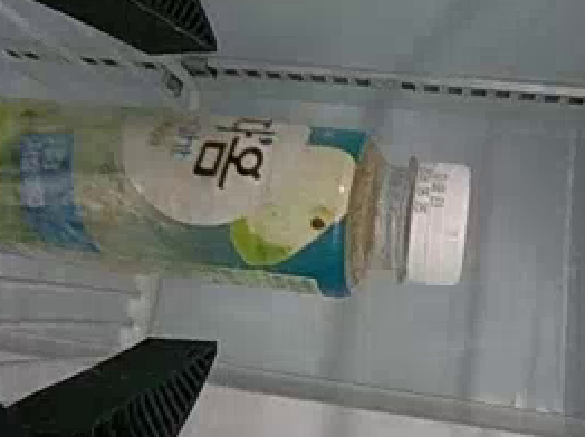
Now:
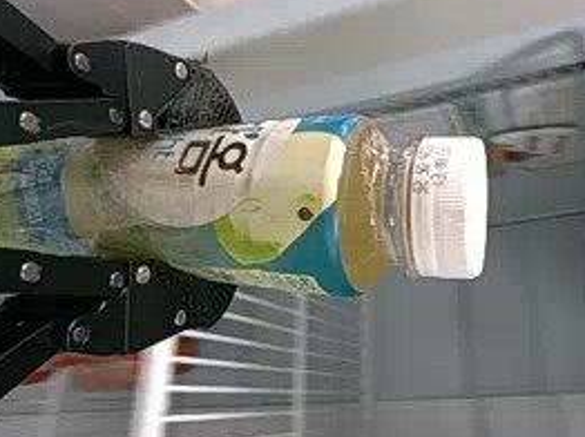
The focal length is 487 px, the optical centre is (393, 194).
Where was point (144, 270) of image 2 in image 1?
moved
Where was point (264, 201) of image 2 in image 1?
moved
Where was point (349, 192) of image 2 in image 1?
moved
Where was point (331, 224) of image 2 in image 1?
moved
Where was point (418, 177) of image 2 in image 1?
moved
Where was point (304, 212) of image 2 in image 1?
moved
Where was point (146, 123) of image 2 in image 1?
moved
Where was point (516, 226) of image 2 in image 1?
[489, 105]
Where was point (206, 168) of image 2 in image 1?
moved
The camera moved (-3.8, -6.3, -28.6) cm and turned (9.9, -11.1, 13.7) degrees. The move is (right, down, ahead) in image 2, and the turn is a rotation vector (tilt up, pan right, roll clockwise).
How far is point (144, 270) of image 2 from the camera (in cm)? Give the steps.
Match in image 1: it moved, so can't triangulate
Depth by eye ≈ 13.7 cm
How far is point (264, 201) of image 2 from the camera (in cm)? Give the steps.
Match in image 1: it moved, so can't triangulate
Depth by eye ≈ 13.0 cm
